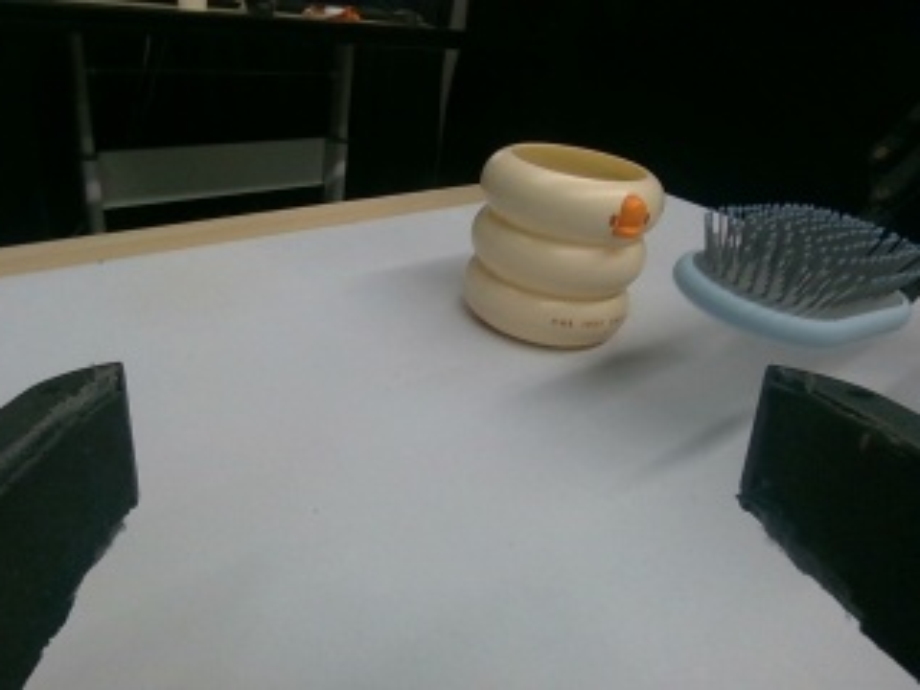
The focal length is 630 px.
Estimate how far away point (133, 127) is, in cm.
162.7
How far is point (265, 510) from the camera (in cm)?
23.7
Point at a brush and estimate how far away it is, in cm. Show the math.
Position in the image: (800, 271)
Opposite edges: (705, 242), (909, 310)
Span in pixels = √((909 - 705)² + (310 - 242)²) = 215 px
Real span ≈ 9.0 cm
Distance from the camera = focal length · real span / span in pixels = 630 · 9.0 / 215 = 26.4 cm
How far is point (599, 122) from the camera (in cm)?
156.2
